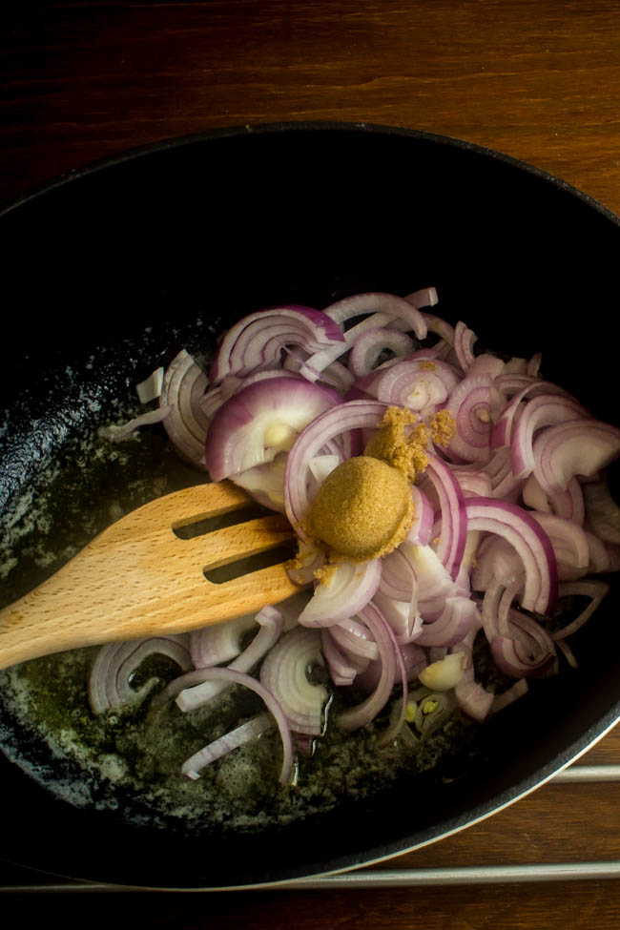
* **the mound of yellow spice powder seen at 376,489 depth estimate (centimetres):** 45
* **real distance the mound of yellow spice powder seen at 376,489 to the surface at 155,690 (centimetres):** 12
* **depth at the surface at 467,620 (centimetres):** 46
